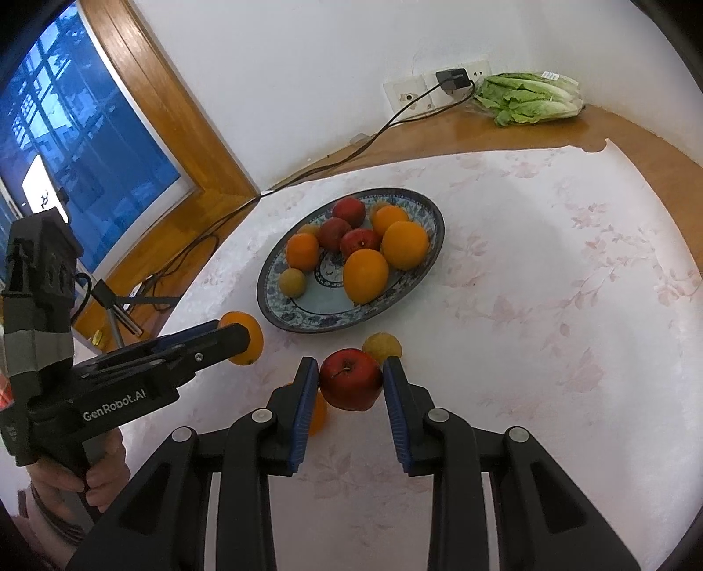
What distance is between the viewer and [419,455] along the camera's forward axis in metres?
0.07

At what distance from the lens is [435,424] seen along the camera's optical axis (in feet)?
0.23

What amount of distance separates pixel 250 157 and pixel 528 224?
50.6cm

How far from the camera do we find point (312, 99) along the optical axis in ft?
1.38

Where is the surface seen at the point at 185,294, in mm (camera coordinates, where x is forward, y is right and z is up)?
(360, -257, 1)

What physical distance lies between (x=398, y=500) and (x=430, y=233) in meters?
0.19

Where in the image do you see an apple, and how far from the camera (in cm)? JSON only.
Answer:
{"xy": [350, 385], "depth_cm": 10.9}

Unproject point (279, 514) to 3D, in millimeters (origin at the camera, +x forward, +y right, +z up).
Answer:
(122, -45, -136)

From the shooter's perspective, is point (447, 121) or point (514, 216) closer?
point (514, 216)

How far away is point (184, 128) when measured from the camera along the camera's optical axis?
37.4cm

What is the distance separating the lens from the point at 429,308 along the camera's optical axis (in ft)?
0.59

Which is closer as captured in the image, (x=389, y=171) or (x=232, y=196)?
(x=389, y=171)

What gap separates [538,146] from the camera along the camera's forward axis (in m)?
0.26

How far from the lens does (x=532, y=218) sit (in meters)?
0.18

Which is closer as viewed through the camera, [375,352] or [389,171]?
[375,352]

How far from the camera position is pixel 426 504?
0.10 metres

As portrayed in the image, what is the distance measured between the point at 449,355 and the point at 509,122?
40.7 centimetres

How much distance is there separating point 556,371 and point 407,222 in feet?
0.46
